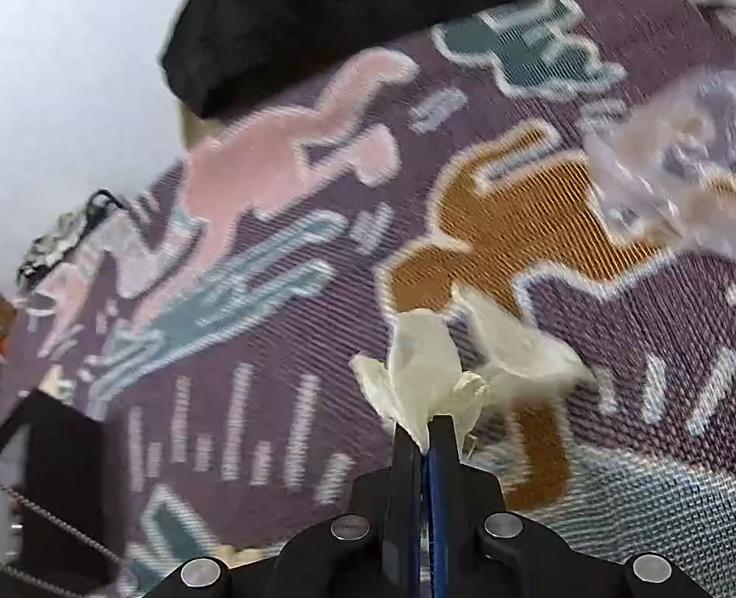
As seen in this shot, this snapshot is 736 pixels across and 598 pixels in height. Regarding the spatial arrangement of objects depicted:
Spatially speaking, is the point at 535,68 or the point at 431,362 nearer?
the point at 431,362

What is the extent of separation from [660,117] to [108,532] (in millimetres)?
356

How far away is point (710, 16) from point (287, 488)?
0.376 meters

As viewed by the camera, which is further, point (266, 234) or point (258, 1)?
point (258, 1)

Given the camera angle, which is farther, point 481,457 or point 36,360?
point 36,360

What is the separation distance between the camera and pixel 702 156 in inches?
5.76

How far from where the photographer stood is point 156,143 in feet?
5.339

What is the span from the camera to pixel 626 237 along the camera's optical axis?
0.174 m

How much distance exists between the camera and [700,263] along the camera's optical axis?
15.1cm

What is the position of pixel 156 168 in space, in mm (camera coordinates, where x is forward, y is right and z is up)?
(1702, -832, 506)

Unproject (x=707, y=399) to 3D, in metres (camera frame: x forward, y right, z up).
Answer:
(0.125, 0.109, -0.033)

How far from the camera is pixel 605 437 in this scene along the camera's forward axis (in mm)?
138

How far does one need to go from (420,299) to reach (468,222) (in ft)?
0.149

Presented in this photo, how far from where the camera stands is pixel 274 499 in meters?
0.189

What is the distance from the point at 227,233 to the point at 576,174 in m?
0.239

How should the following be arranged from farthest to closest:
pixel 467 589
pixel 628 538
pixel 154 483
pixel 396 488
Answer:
pixel 154 483
pixel 628 538
pixel 396 488
pixel 467 589

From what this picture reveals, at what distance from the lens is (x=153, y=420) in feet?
0.858

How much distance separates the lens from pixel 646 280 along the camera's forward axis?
6.29 inches

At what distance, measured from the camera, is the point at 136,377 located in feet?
0.975

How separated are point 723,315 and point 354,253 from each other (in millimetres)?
177

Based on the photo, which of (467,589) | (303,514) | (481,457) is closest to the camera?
(467,589)

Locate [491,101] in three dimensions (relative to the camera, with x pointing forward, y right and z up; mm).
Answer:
(268, 73, 121)

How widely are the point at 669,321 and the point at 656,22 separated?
228 mm
